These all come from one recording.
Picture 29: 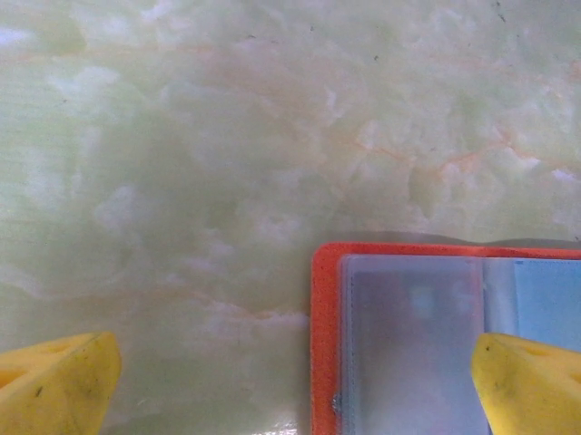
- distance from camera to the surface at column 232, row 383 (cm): 11.1
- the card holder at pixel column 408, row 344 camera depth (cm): 12.8
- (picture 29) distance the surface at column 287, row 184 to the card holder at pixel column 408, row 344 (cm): 7.2
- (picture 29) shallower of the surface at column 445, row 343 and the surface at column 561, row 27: surface at column 445, row 343
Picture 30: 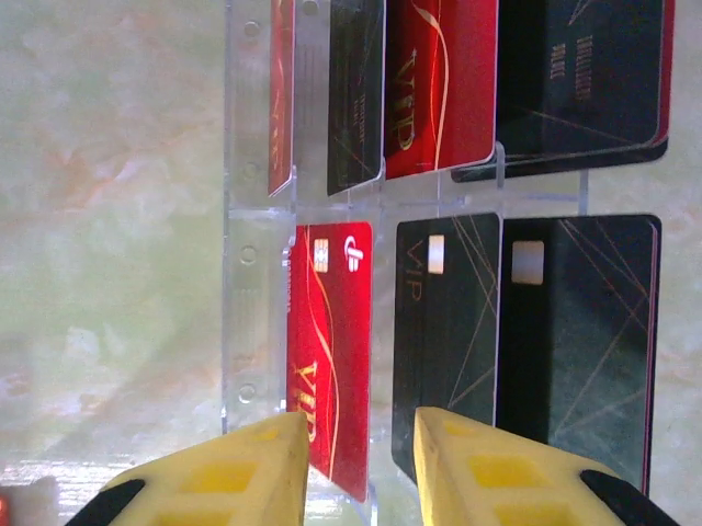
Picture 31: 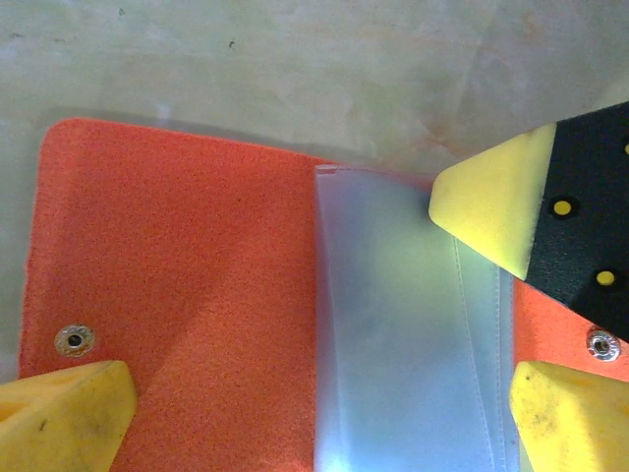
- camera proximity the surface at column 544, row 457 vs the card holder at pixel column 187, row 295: surface at column 544, row 457
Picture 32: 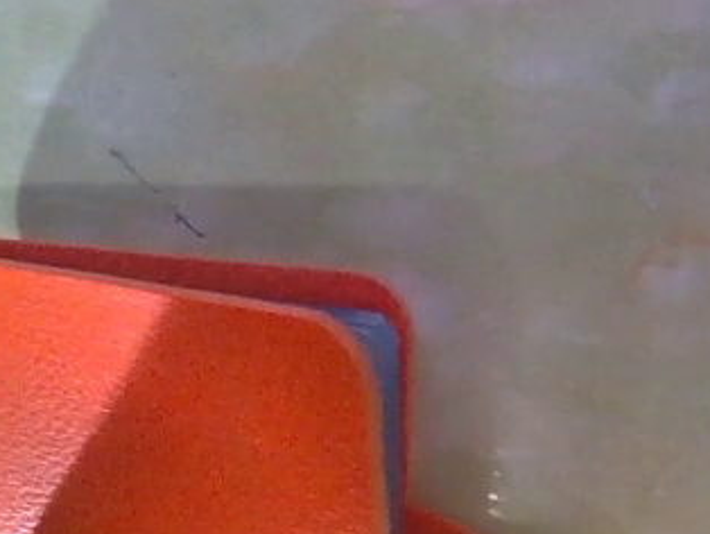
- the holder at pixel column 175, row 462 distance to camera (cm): 11.3
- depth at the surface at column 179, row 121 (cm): 12.3
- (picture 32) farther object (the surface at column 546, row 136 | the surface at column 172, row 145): surface at column 172, row 145
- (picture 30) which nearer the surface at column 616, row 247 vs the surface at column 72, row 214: surface at column 616, row 247
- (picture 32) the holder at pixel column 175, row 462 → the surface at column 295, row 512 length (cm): 1.8
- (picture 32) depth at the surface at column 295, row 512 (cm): 10.5
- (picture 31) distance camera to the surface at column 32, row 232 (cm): 9.1
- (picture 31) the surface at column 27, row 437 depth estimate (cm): 6.3
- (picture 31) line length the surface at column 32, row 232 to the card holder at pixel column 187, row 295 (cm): 3.9
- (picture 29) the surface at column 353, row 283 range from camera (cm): 12.5
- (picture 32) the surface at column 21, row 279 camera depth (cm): 12.1
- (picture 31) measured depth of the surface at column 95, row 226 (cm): 9.5
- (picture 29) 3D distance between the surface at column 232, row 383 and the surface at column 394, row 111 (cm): 11.7
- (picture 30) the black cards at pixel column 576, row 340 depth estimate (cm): 10.4
